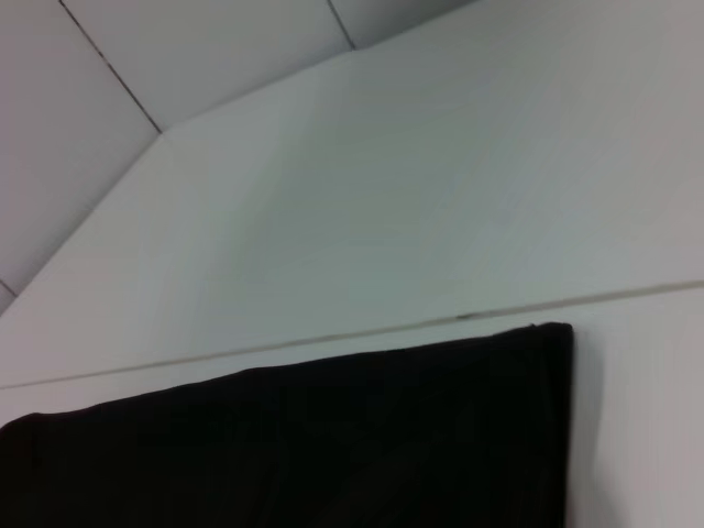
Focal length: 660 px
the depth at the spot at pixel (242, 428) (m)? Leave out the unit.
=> 0.456
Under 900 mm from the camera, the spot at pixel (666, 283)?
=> yep
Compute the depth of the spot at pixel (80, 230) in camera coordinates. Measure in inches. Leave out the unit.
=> 39.5
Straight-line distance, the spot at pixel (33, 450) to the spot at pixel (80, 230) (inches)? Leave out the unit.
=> 19.9
